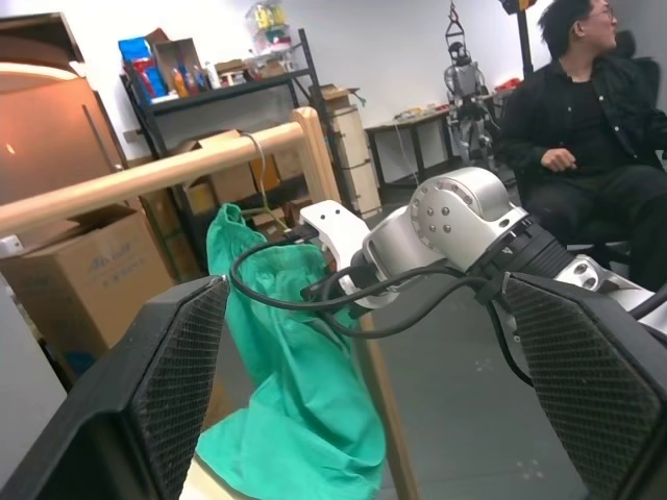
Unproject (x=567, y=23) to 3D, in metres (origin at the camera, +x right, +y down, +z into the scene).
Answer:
(0.764, -0.749, 1.324)

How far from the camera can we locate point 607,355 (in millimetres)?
70

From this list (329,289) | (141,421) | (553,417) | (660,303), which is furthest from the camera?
(329,289)

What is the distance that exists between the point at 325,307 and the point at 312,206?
10.8 centimetres

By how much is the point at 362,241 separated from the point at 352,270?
0.121ft

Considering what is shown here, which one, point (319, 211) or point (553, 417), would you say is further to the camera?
point (319, 211)

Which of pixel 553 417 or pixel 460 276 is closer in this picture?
pixel 553 417

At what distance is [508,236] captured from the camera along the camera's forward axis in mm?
261

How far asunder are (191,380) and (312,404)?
1.048 feet

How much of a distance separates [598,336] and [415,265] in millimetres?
232

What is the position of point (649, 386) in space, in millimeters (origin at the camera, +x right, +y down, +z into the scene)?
(48, 20, 61)

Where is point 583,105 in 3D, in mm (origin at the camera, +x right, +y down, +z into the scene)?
(852, -500, 1384)

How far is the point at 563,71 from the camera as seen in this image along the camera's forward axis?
1.401 meters

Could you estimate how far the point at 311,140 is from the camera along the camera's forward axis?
0.537 m

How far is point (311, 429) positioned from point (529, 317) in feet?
1.068

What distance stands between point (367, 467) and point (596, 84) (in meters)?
1.515

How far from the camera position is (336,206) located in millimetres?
392

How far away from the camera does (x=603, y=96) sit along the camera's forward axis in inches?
53.33

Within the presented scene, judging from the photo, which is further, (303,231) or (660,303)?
(303,231)

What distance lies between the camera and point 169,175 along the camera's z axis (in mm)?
459

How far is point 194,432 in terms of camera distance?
0.080m

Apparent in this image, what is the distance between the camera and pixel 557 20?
1342 millimetres

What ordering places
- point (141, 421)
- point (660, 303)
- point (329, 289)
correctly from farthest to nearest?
1. point (329, 289)
2. point (660, 303)
3. point (141, 421)
